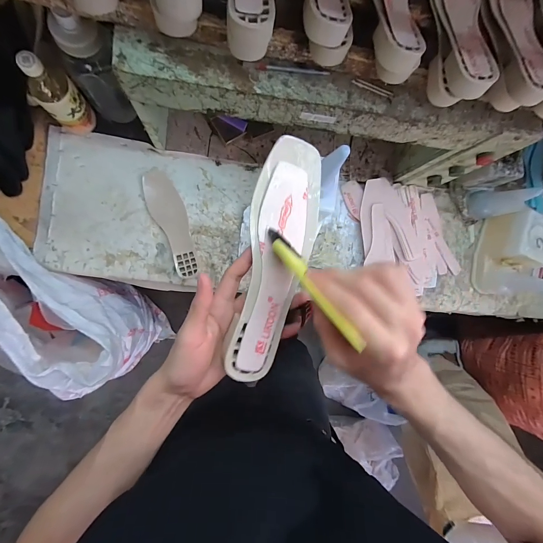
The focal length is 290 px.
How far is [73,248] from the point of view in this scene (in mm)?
630

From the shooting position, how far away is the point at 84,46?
1.475 ft

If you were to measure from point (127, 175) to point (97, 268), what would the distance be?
0.704 ft

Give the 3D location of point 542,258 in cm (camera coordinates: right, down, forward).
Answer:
(63.1, -3.1, 68.3)

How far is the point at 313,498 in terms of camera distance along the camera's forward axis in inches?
11.47

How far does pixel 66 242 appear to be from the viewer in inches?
24.91

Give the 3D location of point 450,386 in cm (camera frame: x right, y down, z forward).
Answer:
(67.6, 43.5, 111.0)

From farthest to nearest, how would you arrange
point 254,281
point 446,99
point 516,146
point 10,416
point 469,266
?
point 10,416 → point 469,266 → point 516,146 → point 446,99 → point 254,281

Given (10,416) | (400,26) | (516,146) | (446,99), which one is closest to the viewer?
(400,26)

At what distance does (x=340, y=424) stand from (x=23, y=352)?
131.1cm

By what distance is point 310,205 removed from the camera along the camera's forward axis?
0.311 metres

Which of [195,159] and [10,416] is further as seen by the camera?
[10,416]

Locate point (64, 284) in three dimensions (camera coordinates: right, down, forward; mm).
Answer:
(-453, 30, 643)

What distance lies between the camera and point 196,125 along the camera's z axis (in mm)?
659

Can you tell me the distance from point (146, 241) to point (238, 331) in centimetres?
45.6

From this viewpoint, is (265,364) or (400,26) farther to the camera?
(400,26)

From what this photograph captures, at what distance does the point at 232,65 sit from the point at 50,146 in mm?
464

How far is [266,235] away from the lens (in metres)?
0.296

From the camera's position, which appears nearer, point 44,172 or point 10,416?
point 44,172

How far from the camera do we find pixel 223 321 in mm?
302

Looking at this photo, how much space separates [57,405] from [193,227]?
1.110m

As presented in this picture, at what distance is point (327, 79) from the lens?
1.431ft

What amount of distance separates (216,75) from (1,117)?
1.593 feet
